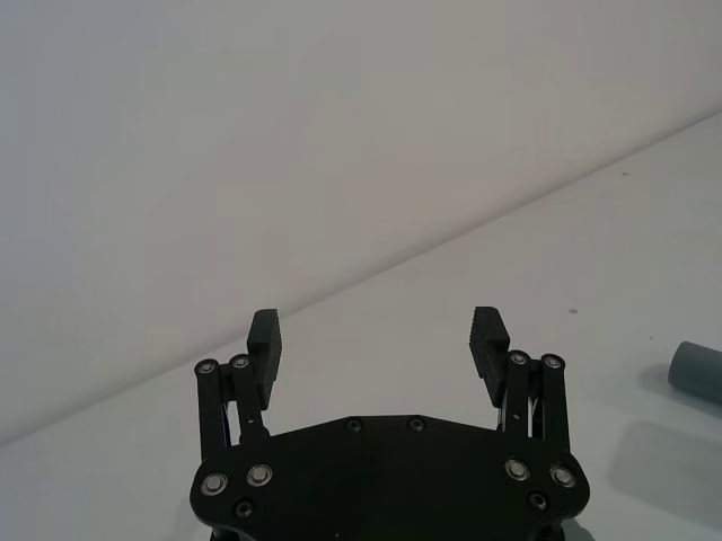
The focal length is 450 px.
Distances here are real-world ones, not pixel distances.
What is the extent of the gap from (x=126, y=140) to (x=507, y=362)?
32.4cm

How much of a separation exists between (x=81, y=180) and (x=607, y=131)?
23.33 inches

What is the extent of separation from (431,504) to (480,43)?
1.506ft

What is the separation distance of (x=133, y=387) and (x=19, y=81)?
251 mm

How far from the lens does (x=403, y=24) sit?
401 mm

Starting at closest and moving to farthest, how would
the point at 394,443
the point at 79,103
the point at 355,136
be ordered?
the point at 394,443 → the point at 79,103 → the point at 355,136

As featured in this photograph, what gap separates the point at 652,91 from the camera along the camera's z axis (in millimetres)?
574

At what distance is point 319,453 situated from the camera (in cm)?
10.6

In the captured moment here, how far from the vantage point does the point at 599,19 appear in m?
0.49

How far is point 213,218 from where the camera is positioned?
0.39 metres

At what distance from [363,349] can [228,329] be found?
15.2 centimetres

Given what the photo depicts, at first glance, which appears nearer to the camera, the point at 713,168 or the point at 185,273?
the point at 185,273

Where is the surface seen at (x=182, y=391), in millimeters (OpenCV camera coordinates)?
(-149, 100, 370)

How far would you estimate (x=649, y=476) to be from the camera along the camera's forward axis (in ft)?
0.78

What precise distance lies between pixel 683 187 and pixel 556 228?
166 millimetres

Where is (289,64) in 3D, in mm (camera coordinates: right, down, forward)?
(-59, -174, 370)

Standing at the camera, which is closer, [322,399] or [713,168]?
[322,399]

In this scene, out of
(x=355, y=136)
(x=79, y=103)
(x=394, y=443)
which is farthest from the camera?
(x=355, y=136)

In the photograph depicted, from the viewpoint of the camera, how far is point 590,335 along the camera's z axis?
34.0 cm

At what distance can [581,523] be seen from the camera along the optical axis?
221 millimetres

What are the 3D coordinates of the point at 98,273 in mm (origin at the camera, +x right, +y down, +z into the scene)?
(-218, 1, 367)

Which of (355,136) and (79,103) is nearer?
(79,103)

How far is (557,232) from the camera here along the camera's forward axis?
486 millimetres
